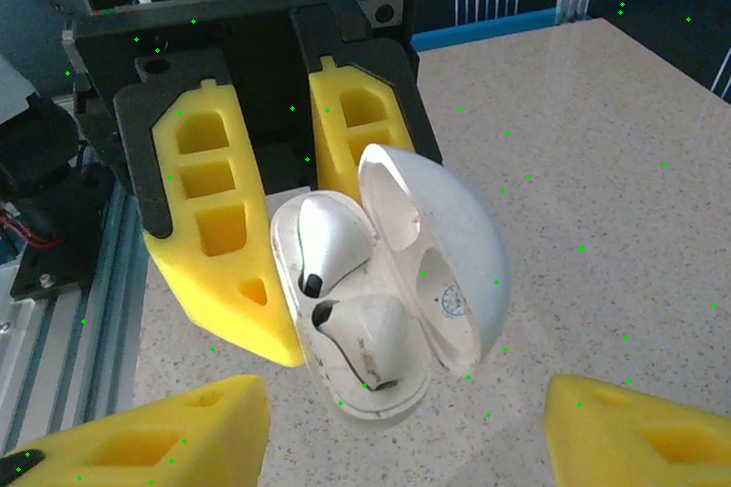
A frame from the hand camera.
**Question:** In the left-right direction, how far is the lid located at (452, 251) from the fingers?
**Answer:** 0.8 centimeters to the right, more or less.

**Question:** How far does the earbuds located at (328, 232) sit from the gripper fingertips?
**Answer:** The earbuds located at (328, 232) is 3.5 centimeters away.

